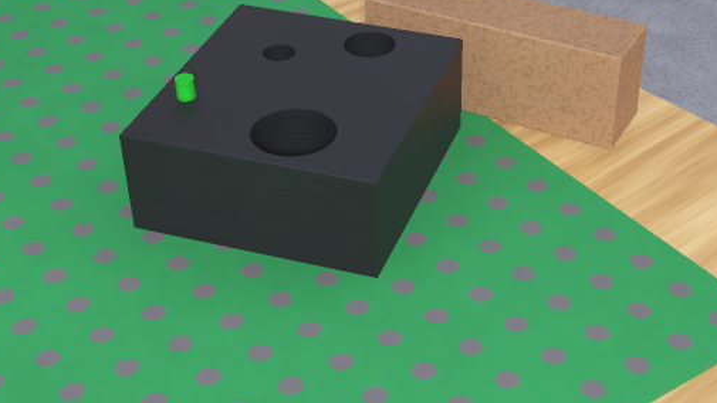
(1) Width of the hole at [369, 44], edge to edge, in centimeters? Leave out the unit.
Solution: 2
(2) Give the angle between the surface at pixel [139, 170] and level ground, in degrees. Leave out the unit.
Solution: 90
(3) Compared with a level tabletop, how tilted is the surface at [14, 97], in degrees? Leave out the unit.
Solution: 0
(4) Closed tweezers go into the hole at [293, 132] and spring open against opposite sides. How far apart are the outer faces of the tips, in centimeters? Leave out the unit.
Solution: 3
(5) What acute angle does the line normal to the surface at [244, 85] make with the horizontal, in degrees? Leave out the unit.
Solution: 90
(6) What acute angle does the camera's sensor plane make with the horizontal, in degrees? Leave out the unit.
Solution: 54
